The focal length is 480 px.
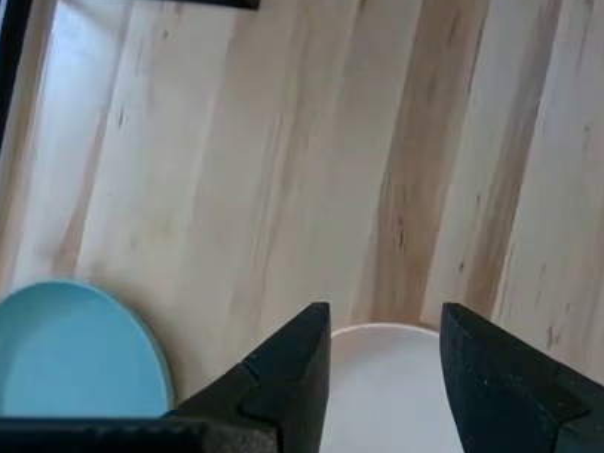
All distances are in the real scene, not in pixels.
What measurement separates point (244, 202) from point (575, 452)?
313 mm

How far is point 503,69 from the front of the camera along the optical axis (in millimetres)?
302

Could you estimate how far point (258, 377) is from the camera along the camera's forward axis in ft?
0.23

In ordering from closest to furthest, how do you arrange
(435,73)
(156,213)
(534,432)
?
(534,432), (435,73), (156,213)

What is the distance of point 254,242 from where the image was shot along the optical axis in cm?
34.9

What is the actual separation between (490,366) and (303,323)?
35 mm

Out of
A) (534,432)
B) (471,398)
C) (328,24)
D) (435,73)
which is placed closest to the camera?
(534,432)

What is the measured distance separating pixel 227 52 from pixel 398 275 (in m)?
0.21

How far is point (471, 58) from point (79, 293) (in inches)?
13.00

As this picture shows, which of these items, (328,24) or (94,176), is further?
(94,176)

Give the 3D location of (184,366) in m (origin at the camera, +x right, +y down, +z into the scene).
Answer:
(-0.086, 0.103, 0.360)

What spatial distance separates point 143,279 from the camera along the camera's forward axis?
37.5cm

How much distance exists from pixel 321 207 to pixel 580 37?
0.20m

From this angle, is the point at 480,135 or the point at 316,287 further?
the point at 316,287

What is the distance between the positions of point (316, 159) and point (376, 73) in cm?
7.1

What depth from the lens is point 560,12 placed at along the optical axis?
0.29 meters

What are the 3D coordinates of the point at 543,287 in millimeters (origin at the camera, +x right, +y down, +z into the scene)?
(152, 38, 287)

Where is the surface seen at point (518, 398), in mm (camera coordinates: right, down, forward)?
(31, 25, 65)

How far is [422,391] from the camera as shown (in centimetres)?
30.5

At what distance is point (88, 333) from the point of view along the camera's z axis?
0.38m

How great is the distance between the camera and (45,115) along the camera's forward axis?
0.41 metres

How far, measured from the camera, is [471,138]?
30.7 centimetres

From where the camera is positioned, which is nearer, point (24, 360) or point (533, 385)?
point (533, 385)
